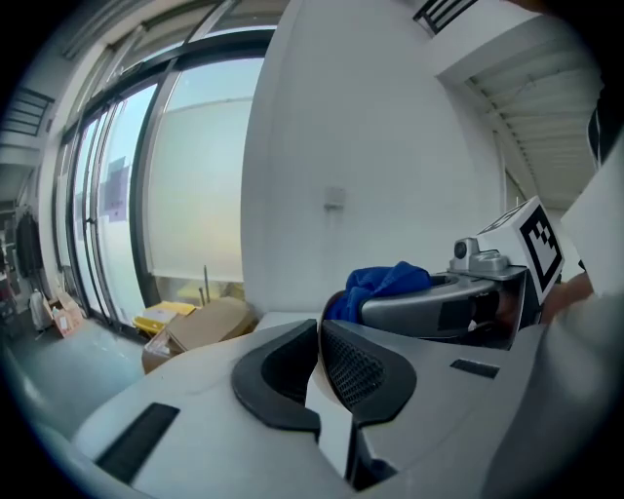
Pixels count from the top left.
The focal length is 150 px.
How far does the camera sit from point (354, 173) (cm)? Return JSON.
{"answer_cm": 58.0}
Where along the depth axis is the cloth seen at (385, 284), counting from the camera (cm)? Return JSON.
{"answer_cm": 10.5}
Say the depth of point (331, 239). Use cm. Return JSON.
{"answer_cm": 61.8}
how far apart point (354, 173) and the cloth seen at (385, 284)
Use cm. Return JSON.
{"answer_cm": 59.8}
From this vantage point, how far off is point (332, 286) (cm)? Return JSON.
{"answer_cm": 64.9}
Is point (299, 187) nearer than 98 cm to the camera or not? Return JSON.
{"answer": true}
